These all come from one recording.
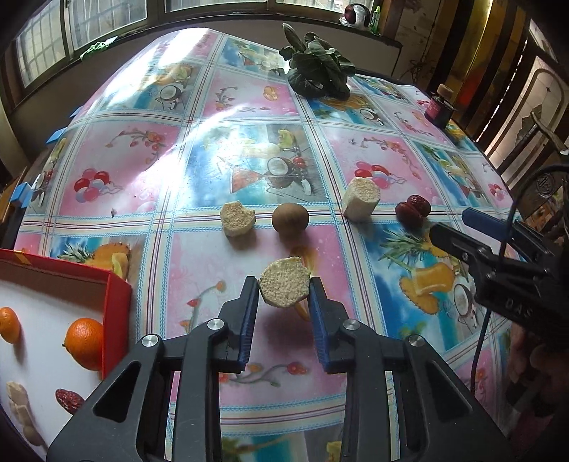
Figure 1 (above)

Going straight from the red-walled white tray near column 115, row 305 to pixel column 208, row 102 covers 0.265 m.
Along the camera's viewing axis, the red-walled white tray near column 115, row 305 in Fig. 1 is 0.102 m out.
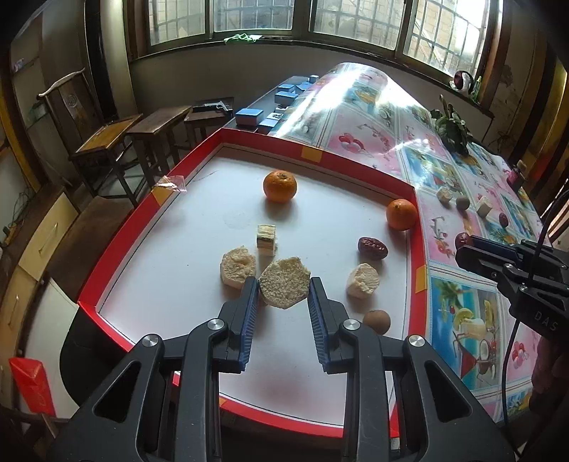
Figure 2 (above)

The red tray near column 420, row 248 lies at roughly 0.181 m from the camera.
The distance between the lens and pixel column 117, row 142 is 0.888 m.
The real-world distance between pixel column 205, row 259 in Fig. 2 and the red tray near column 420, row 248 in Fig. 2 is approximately 0.199 m.
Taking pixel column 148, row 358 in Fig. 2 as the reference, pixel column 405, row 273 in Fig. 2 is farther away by 0.136 m.
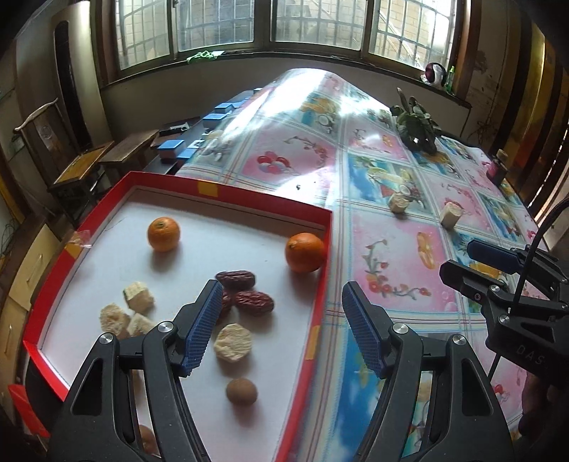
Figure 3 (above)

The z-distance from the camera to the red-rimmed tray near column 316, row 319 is 0.146 m.
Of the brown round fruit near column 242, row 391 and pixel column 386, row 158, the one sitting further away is pixel column 386, row 158.
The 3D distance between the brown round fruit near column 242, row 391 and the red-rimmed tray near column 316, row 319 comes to 0.073 m.
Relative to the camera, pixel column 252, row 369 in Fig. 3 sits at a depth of 0.136 m.
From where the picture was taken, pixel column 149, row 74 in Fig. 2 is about 1.125 m away.
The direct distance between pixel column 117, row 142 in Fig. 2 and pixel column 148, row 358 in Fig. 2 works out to 1.317 m.
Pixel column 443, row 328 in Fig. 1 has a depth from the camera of 0.133 m.
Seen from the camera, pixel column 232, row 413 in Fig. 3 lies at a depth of 0.112 m.
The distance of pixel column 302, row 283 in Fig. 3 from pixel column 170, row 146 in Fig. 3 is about 0.291 m.
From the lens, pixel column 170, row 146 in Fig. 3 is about 0.299 m away.
